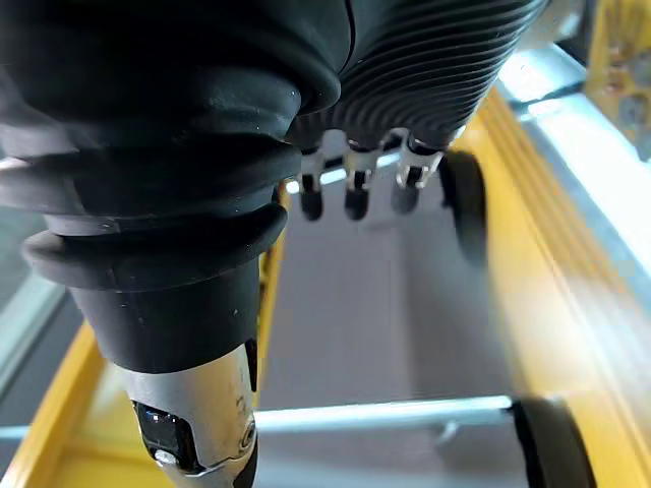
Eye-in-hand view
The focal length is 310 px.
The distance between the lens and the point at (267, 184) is 2.5 inches.
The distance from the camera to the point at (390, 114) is 3.4 inches.
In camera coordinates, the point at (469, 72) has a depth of 2.8 inches.
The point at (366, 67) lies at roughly 2.8 inches from the camera.
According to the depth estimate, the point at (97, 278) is 2.1 inches from the camera.
